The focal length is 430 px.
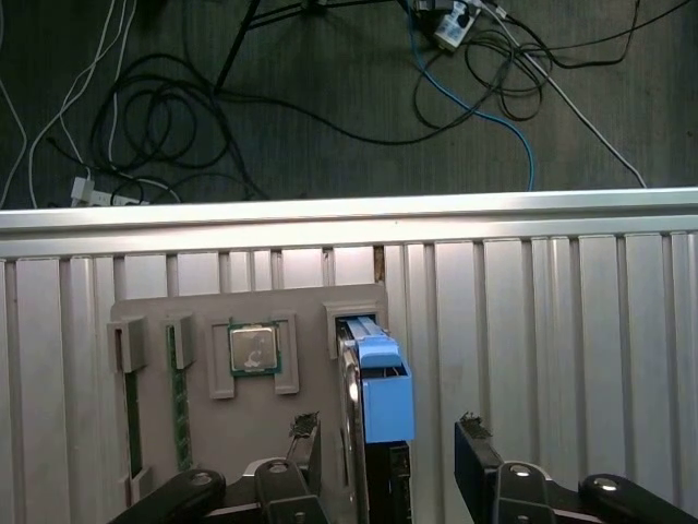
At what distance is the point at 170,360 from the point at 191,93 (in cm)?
105.5

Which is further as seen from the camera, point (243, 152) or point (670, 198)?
point (243, 152)

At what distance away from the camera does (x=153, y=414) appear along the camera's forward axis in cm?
31.4

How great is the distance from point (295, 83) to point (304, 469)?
119.6 centimetres

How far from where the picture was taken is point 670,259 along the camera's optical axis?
0.350 m

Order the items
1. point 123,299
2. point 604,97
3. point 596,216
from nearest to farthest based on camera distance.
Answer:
point 123,299 → point 596,216 → point 604,97

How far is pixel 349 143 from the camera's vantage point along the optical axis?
117.3 centimetres

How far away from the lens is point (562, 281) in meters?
0.344

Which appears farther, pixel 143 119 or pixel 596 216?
pixel 143 119

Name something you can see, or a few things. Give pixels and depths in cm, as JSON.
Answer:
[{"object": "chip", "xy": [253, 349], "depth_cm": 30.8}, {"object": "disk", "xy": [382, 382], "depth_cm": 17.5}]

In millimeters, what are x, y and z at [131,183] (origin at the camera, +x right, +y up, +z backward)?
(-579, 222, -1142)

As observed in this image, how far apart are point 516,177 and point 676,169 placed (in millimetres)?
482

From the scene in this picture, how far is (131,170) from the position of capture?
114.3 centimetres

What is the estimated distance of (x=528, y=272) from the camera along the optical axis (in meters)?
0.343

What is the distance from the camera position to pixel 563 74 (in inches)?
47.76

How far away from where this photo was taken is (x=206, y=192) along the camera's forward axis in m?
1.150

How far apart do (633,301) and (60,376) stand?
451mm

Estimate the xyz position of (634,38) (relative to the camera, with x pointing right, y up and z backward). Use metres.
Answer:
(0.819, 0.656, -1.224)
